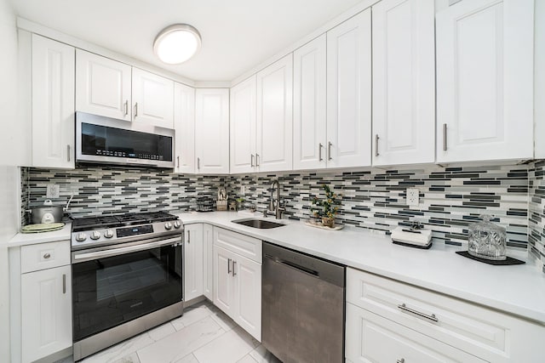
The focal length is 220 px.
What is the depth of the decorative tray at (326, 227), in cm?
183.1
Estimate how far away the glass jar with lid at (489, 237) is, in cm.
111.7
